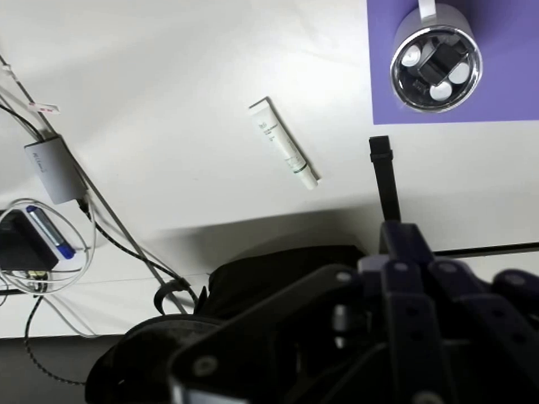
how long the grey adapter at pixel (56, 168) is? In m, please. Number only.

0.100

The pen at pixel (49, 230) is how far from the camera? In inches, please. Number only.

30.1

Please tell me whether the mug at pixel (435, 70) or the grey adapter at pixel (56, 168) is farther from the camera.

grey adapter

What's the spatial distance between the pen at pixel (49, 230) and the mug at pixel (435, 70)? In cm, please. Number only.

74.4

